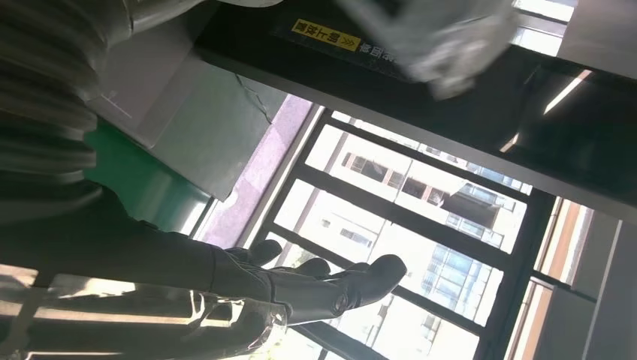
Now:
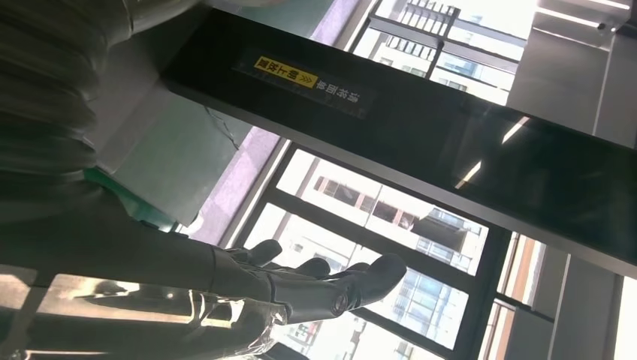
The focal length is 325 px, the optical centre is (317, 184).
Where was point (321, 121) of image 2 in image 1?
[364, 87]
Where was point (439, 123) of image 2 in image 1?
[497, 86]
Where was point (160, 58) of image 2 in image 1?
[193, 25]
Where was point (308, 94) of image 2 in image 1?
[350, 58]
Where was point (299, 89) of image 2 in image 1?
[340, 53]
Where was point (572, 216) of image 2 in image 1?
out of view
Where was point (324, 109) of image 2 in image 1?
[368, 74]
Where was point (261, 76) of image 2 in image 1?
[300, 41]
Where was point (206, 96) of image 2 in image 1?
[242, 64]
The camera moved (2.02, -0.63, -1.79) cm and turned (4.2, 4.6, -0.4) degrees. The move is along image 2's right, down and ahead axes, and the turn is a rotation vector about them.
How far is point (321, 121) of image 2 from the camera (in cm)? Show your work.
In image 1: (364, 87)
Lens distortion: small
Without the rotation = (364, 87) rotated by (-4.2, -4.6, 0.4) degrees = (338, 113)
Parallax in x = 338 - 321 = 17 px
Pixels from centre = 338 - 317 = 21 px
Depth = (focal length × move right - pixels from centre × move ahead) / parallax = (325 × 2.02 - 21 × (-1.79)) / 17 = (656.5 - (-37.59)) / 17 = 694.09 / 17 = 40.8 cm
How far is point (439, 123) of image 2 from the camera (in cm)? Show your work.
In image 1: (497, 86)
Lens distortion: small
Without the rotation = (497, 86) rotated by (-4.2, -4.6, 0.4) degrees = (462, 116)
Parallax in x = 462 - 439 = 23 px
Pixels from centre = 462 - 317 = 145 px
Depth = (focal length × move right - pixels from centre × move ahead) / parallax = (325 × 2.02 - 145 × (-1.79)) / 23 = (656.5 - (-259.55)) / 23 = 916.05 / 23 = 39.8 cm
